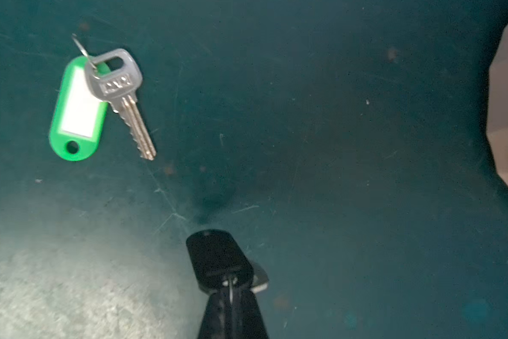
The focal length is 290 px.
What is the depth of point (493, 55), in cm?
17.9
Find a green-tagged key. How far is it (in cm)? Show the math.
Pixel: (81, 110)
Endpoints: (58, 95), (107, 108)
Span in pixels = sqrt((107 - 58)**2 + (108 - 95)**2) = 51 px
Physical span ~ 2.4 cm
Distance = focal length * physical span / span in pixels = 290 * 2.4 / 51 = 13.6 cm
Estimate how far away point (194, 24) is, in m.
0.15
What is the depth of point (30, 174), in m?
0.14
